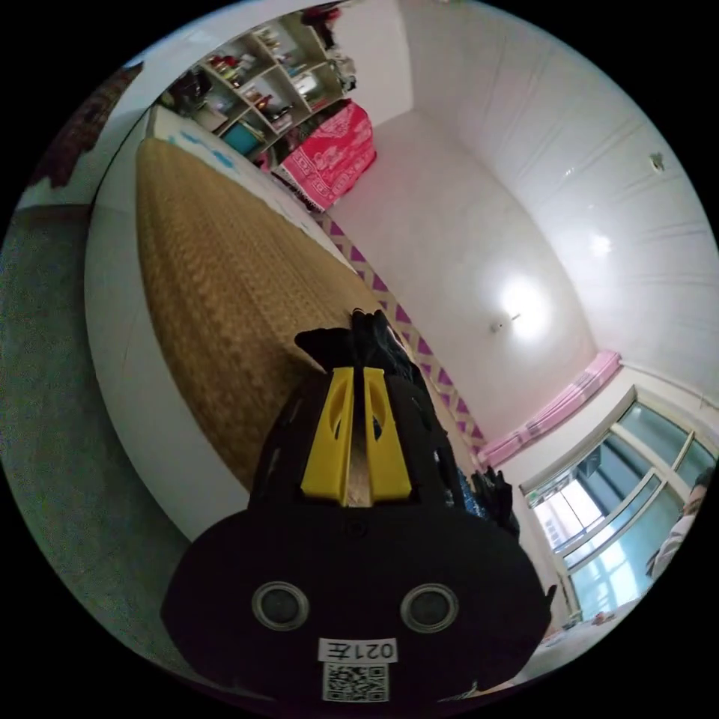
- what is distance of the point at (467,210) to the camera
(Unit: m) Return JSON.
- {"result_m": 1.78}
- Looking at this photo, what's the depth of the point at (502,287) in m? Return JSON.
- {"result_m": 1.96}
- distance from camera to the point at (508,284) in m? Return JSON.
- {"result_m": 1.93}
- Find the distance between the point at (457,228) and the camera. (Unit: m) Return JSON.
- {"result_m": 1.87}
